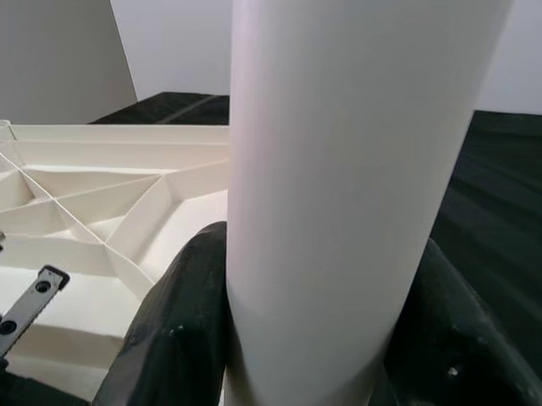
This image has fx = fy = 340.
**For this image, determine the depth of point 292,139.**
That's 2.1 inches.

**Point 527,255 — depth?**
Depth: 11.3 inches.

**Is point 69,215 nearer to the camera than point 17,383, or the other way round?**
Point 17,383 is closer.

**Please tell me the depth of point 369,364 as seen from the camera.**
Somewhere near 2.5 inches.

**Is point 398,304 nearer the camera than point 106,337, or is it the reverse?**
Point 398,304 is the nearer one.

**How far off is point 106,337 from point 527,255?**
That's roughly 13.0 inches.

